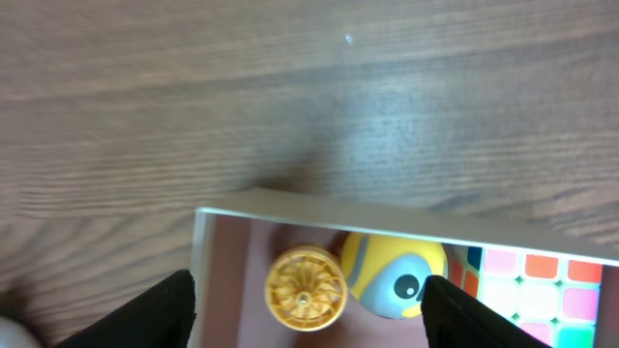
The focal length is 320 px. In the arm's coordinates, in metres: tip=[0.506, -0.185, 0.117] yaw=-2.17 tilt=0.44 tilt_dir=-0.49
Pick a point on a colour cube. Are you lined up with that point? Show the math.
Colour cube: pixel (536, 288)
Where the gripper would land: (318, 222)
Offset right in the picture ≈ 0.107 m
Offset up in the picture ≈ -0.020 m
Picture right, in the arm's axes = (cos(yaw), sin(yaw)) = (cos(-2.17), sin(-2.17)) = (-0.564, -0.826)
Picture up, in the arm's axes = (-sin(yaw), cos(yaw)) = (0.826, -0.564)
Move = offset right × picture right + offset up × picture up = 0.107 × (-0.564, -0.826) + (-0.020) × (0.826, -0.564) = (-0.077, -0.077) m
Goal = tip + move = (0.506, -0.185) + (-0.077, -0.077) = (0.429, -0.262) m
Distance to move = √((-0.077)² + (-0.077)²) = 0.109 m
Lined up (within 0.02 m)? 0.109 ≥ 0.02, so no
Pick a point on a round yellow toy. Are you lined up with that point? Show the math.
Round yellow toy: pixel (390, 264)
Where the gripper would land: (318, 222)
Offset right in the picture ≈ 0.038 m
Offset up in the picture ≈ -0.011 m
Picture right, in the arm's axes = (cos(yaw), sin(yaw)) = (cos(-2.17), sin(-2.17)) = (-0.564, -0.826)
Picture up, in the arm's axes = (-sin(yaw), cos(yaw)) = (0.826, -0.564)
Move = offset right × picture right + offset up × picture up = 0.038 × (-0.564, -0.826) + (-0.011) × (0.826, -0.564) = (-0.031, -0.025) m
Goal = tip + move = (0.506, -0.185) + (-0.031, -0.025) = (0.475, -0.210) m
Distance to move = √((-0.031)² + (-0.025)²) = 0.040 m
Lined up (within 0.02 m)? 0.040 ≥ 0.02, so no
